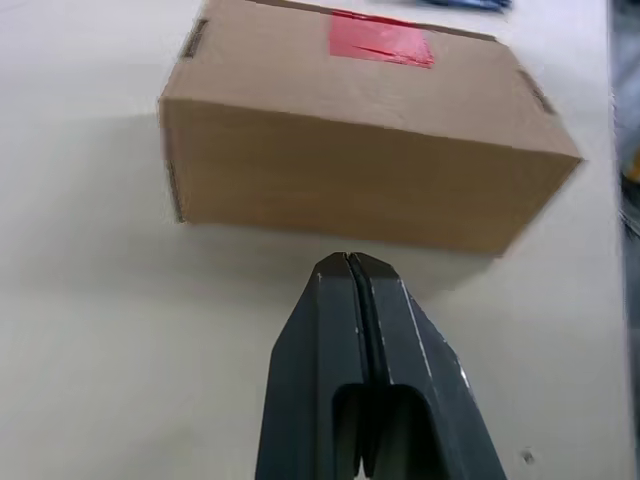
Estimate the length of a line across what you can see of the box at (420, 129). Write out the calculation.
Real span ~ 13.6 cm
Edge pixels: (159, 104), (573, 145)
Span in pixels = sqrt((573 - 159)**2 + (145 - 104)**2) = 416 px
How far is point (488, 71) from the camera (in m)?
0.157
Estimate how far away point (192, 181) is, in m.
0.141
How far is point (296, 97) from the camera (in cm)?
12.3
